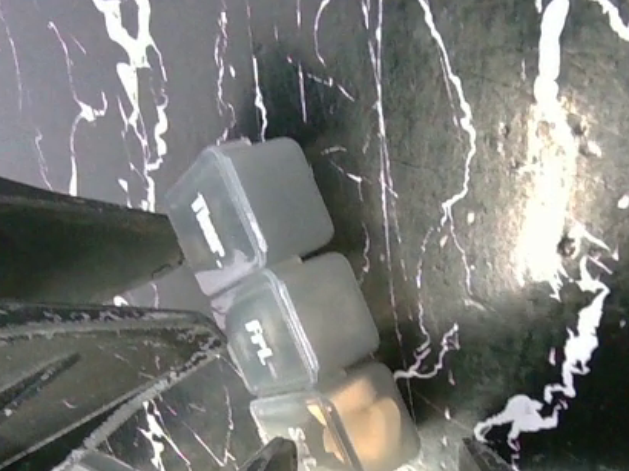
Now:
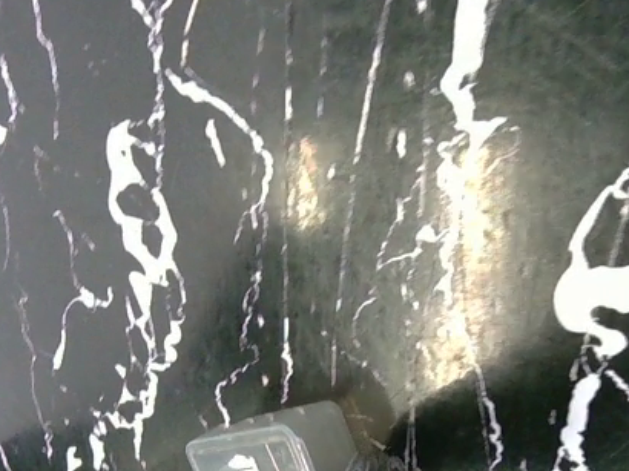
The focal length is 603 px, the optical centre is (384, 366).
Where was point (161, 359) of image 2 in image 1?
[154, 157]
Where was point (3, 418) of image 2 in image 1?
hidden
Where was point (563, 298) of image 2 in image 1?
out of view
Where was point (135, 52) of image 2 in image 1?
out of view
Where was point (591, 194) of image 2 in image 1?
out of view
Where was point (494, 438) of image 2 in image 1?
[465, 124]
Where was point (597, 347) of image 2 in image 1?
out of view
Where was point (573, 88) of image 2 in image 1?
out of view
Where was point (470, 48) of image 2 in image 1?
out of view
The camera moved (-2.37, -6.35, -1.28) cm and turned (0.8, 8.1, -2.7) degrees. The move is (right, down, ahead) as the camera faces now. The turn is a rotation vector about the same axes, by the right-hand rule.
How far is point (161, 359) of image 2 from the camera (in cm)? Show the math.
In image 1: (154, 157)
Lens distortion: small
Corrected for the turn = (154, 157) rotated by (-0.8, -8.1, 2.7) degrees = (62, 140)
Disparity in y = 140 − 359 = -219 px
Pixels from centre = 140 − 366 = -226 px
Depth = (focal length × move down − pixels from centre × move ahead) ÷ disparity = (603 × (-6.35) − (-226) × (-1.28)) ÷ (-219) = (-3829.05 − 289.28) ÷ (-219) = -4118.33 ÷ (-219) = 18.8 cm
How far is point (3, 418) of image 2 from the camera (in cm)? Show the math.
In image 1: hidden, so can't triangulate
Estimated depth ≈ 24.6 cm
